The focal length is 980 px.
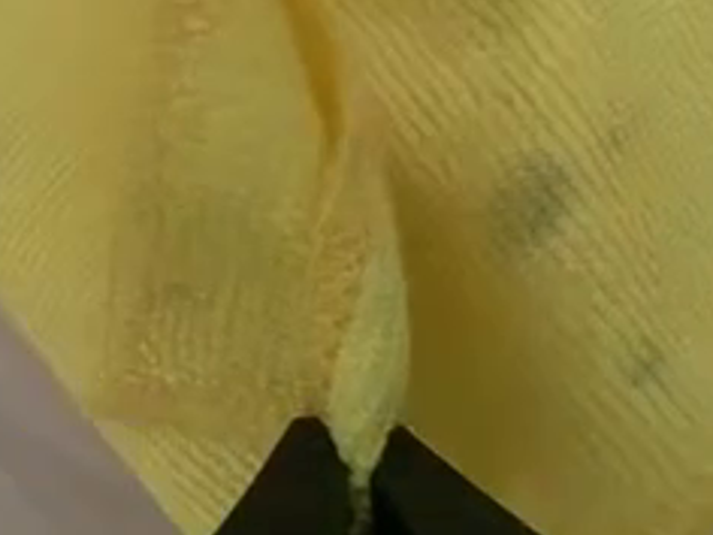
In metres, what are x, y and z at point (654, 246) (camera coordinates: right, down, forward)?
(0.037, -0.003, 0.126)

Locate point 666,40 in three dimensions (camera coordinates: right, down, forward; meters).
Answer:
(0.038, -0.028, 0.126)

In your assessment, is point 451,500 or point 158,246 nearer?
point 451,500

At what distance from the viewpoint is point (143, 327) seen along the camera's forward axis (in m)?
0.124

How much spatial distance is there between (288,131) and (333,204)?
11 millimetres

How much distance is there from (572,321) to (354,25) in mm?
46

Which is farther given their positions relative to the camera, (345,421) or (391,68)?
(391,68)

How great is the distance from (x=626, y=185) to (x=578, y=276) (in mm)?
13

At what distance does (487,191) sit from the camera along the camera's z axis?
0.411 ft

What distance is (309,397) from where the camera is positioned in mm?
113

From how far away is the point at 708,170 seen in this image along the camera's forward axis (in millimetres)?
126

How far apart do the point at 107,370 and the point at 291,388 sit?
1.01 inches

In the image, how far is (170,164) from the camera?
0.411 feet

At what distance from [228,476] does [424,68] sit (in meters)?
0.057

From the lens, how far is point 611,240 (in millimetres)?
126

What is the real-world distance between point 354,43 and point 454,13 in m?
0.013

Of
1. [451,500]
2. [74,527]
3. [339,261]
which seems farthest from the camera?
[74,527]

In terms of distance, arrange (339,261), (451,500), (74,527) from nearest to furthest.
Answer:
1. (451,500)
2. (339,261)
3. (74,527)

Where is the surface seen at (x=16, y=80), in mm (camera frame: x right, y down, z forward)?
(-46, -25, 131)

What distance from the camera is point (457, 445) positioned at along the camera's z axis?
0.131 m

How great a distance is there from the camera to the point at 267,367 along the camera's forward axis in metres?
0.119

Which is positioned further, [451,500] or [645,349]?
[645,349]

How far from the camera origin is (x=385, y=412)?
100mm
